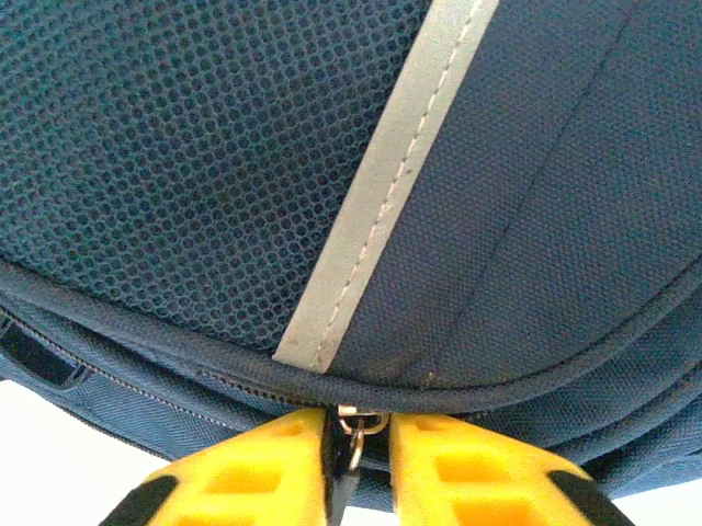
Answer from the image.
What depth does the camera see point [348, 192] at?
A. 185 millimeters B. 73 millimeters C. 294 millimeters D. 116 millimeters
B. 73 millimeters
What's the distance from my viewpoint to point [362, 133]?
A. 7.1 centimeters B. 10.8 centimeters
A. 7.1 centimeters
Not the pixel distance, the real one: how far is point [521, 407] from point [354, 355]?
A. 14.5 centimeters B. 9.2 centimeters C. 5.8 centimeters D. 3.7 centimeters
D. 3.7 centimeters
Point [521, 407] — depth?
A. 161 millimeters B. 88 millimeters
B. 88 millimeters
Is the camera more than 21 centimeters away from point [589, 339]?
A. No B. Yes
A. No
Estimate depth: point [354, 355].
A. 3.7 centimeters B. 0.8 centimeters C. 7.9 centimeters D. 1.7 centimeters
C. 7.9 centimeters
